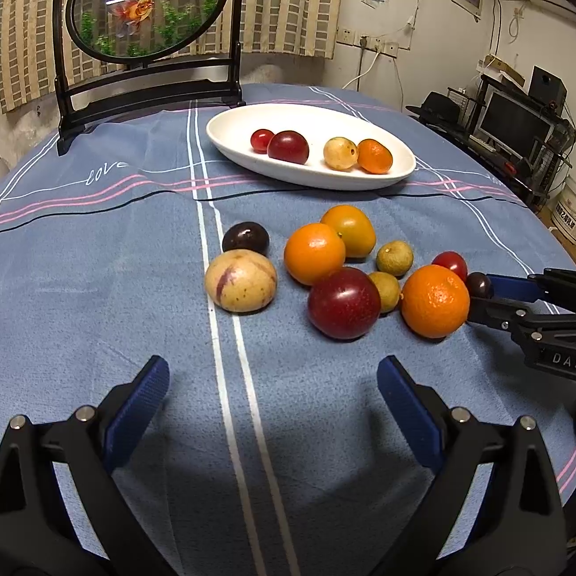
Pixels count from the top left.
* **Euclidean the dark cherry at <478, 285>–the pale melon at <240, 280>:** 17 cm
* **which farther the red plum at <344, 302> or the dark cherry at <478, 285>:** the dark cherry
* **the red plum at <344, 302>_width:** 4 cm
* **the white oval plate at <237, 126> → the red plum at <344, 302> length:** 30 cm
